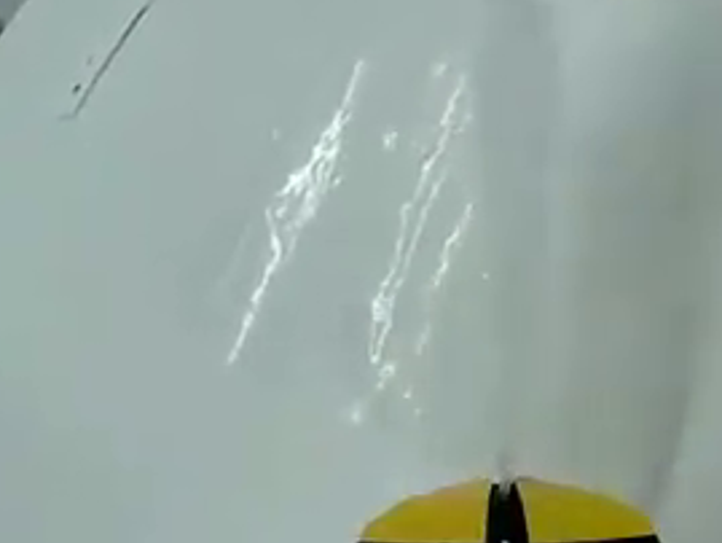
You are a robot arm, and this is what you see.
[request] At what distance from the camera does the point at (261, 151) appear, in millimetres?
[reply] 316 mm
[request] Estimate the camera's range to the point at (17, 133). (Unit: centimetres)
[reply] 55.4 cm
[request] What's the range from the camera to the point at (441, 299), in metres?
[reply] 0.226 m
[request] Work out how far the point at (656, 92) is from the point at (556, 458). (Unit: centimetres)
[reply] 15.7 cm
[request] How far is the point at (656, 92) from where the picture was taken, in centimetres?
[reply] 21.0 cm
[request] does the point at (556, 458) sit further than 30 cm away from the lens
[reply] no
